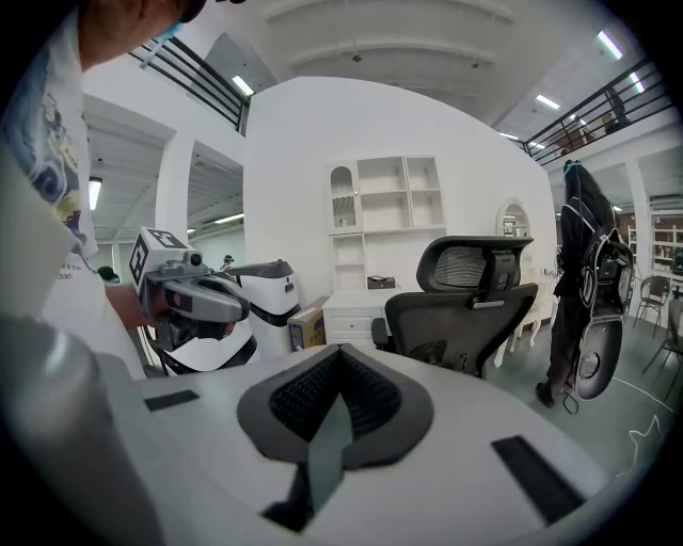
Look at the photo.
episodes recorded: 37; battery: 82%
Has the spot at (295,167) got more than 2.3 feet of space between it and the camera?

yes

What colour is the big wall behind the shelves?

White

Please report the distance between the lens and the chair at (467,303).

Measured from the camera, the chair at (467,303) is 1.1 feet away.

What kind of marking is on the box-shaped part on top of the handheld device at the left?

It has black-and-white square patterns, like printed visual tags.

Give the depth of the spot at (416,221) relative to the camera.

In this image, the depth of the spot at (416,221) is roughly 4.5 feet.

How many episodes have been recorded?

37 episodes have been recorded.

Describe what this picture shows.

A wide-angle view of a large indoor space with a black office chair, a white desk and shelf unit against a white wall, a person in black on the right, and someone at the left holding a gripper device.

For the spot at (220,185) and the spot at (352,189), how much farther from the camera is the first?

Subtracting the depth of the spot at (352,189) from that of the spot at (220,185) gives 3.7 feet.

